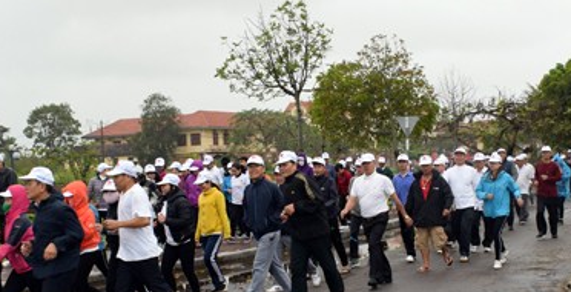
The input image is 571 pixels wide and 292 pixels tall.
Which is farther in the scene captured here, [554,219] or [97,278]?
[554,219]

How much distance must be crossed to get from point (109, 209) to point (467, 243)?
585 centimetres

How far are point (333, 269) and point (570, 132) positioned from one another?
47512mm

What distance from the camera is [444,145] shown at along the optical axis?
200ft

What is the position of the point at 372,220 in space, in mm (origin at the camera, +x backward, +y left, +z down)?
(-9547, -1224, 1053)

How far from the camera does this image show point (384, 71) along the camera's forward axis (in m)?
28.4

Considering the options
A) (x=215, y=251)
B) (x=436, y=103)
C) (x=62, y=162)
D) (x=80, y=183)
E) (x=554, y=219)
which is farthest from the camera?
(x=436, y=103)

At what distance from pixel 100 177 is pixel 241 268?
3371 mm

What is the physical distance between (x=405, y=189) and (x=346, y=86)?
55.0 ft

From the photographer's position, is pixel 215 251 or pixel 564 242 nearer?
pixel 215 251

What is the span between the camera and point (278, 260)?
28.8ft

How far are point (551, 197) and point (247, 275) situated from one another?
21.0 feet

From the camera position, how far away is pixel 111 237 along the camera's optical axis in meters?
9.55

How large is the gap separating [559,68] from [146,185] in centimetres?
5314

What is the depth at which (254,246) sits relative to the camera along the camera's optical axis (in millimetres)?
14199

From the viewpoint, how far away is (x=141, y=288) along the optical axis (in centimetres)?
750

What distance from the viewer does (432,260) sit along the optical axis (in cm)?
1160

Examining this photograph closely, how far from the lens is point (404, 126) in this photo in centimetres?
1728

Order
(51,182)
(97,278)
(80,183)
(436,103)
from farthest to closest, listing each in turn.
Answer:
(436,103)
(97,278)
(80,183)
(51,182)

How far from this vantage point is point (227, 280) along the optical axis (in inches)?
416

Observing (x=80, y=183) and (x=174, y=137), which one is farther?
(x=174, y=137)

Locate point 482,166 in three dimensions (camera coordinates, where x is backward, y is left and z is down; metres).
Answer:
(-13.10, -3.79, 0.40)

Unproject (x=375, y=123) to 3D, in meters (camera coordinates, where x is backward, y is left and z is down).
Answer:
(-29.38, -3.87, -0.95)
